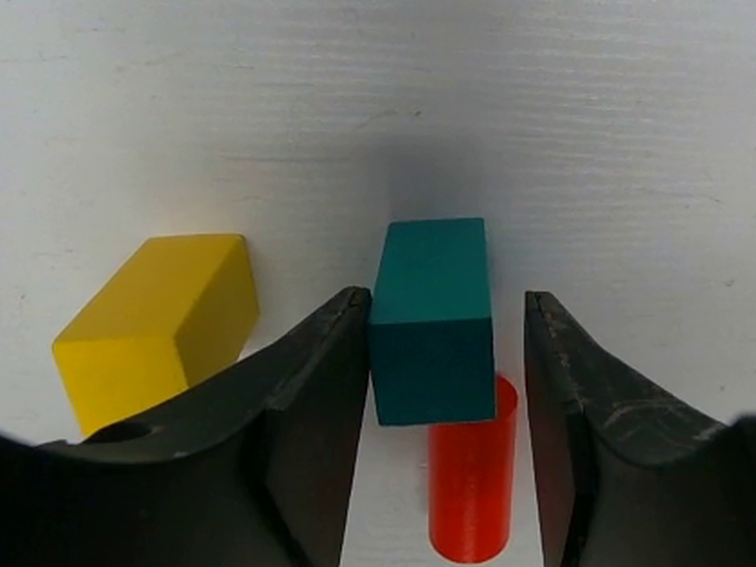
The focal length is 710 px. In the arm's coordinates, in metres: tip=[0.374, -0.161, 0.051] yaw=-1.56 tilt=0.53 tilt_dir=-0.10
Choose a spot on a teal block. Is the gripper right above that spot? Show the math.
Teal block: at (432, 319)
Where the gripper would land: (445, 305)
Gap right in the image ≈ -0.002 m
Gap up in the image ≈ 0.003 m
Image right, in the arm's axes = (cos(yaw), sin(yaw)) = (cos(-1.56), sin(-1.56)) = (0.011, -1.000)
Image up, in the arm's axes = (-sin(yaw), cos(yaw)) = (1.000, 0.011)
Move = gap right * image right + gap up * image up = -0.002 * (0.011, -1.000) + 0.003 * (1.000, 0.011) = (0.003, 0.002) m
New position = tip + move = (0.374, -0.161) + (0.003, 0.002) = (0.377, -0.159) m
Length of the move = sqrt(0.003^2 + 0.002^2) = 0.004 m
Lined up (within 0.02 m)? 0.004 < 0.02, so yes
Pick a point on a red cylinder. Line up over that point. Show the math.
Red cylinder: at (470, 499)
Where the gripper would land: (445, 305)
Gap right in the image ≈ 0.006 m
Gap up in the image ≈ -0.068 m
Image right, in the arm's axes = (cos(yaw), sin(yaw)) = (cos(-1.56), sin(-1.56)) = (0.011, -1.000)
Image up, in the arm's axes = (-sin(yaw), cos(yaw)) = (1.000, 0.011)
Move = gap right * image right + gap up * image up = 0.006 * (0.011, -1.000) + (-0.068) * (1.000, 0.011) = (-0.068, -0.007) m
New position = tip + move = (0.374, -0.161) + (-0.068, -0.007) = (0.306, -0.168) m
Length of the move = sqrt((-0.068)^2 + (-0.007)^2) = 0.068 m
Lined up before the move (within 0.02 m)? 0.068 >= 0.02, so no
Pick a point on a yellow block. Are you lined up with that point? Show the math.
Yellow block: at (161, 324)
Where the gripper would land: (445, 305)
Gap right in the image ≈ -0.056 m
Gap up in the image ≈ 0.001 m
Image right, in the arm's axes = (cos(yaw), sin(yaw)) = (cos(-1.56), sin(-1.56)) = (0.011, -1.000)
Image up, in the arm's axes = (-sin(yaw), cos(yaw)) = (1.000, 0.011)
Move = gap right * image right + gap up * image up = -0.056 * (0.011, -1.000) + 0.001 * (1.000, 0.011) = (0.000, 0.056) m
New position = tip + move = (0.374, -0.161) + (0.000, 0.056) = (0.374, -0.105) m
Length of the move = sqrt(0.000^2 + 0.056^2) = 0.056 m
Lined up (within 0.02 m)? 0.056 >= 0.02, so no
